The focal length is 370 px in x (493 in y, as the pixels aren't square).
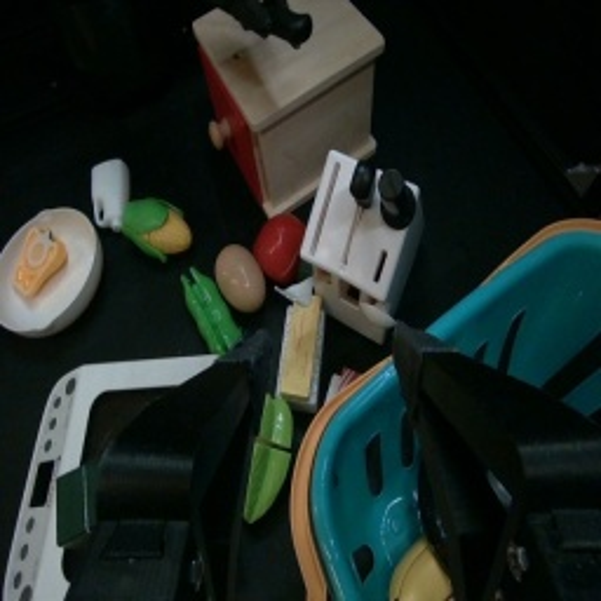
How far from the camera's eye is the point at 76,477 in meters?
0.279

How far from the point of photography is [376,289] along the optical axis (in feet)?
0.925

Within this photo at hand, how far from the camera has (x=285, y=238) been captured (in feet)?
1.253

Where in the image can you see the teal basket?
[390, 428]
